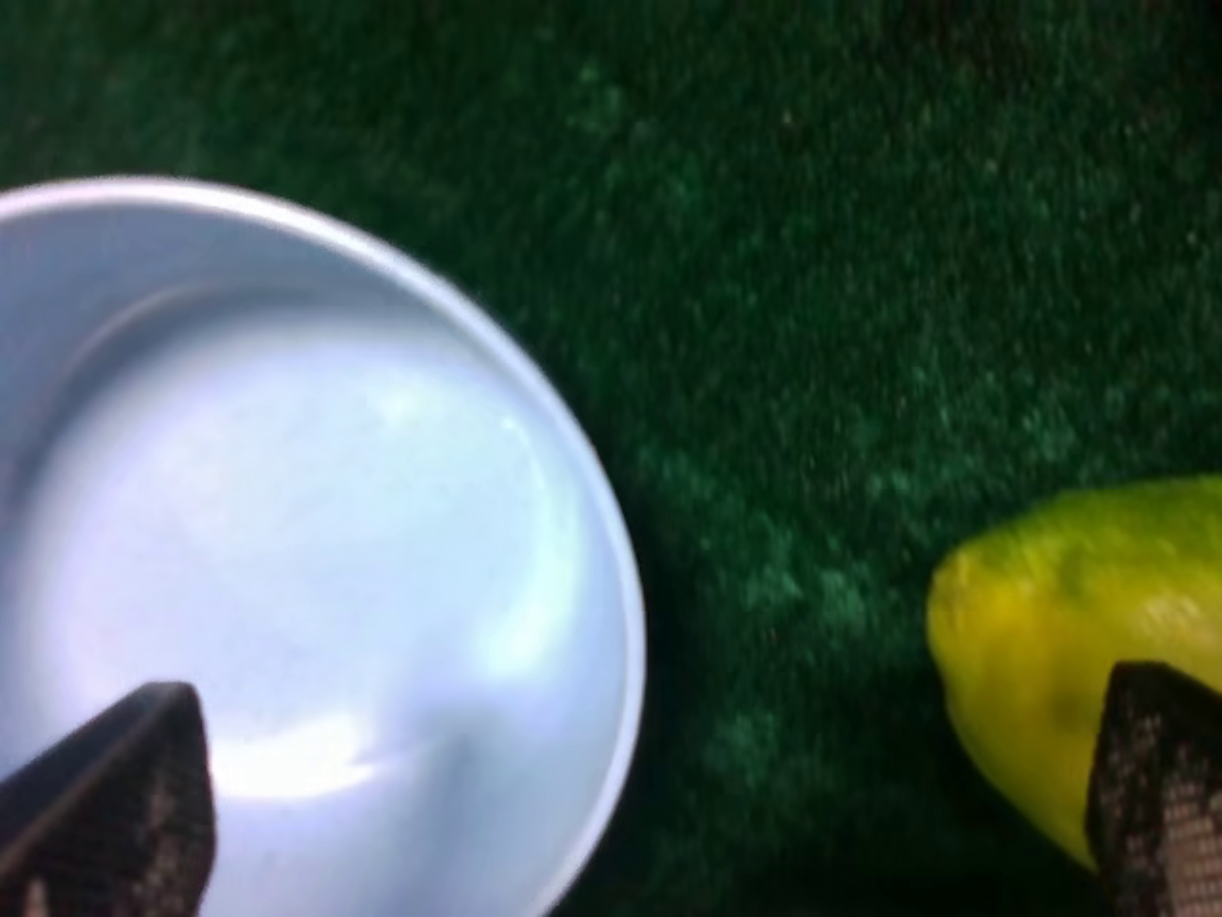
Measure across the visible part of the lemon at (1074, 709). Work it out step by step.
Actual size ≈ 5.2 cm
Opposite edges: (1074, 491), (1074, 856)
Apparent size = 856 − 491 = 365 px
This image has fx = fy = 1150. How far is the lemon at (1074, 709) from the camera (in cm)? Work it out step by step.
Depth = focal length × actual size / apparent size = 1150 × 5.2 / 365 = 16.4 cm
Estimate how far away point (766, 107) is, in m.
0.178
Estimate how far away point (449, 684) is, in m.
0.193
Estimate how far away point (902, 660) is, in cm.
19.9
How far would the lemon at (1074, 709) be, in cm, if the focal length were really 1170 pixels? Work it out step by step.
Depth = focal length × actual size / apparent size = 1170 × 5.2 / 365 = 16.7 cm
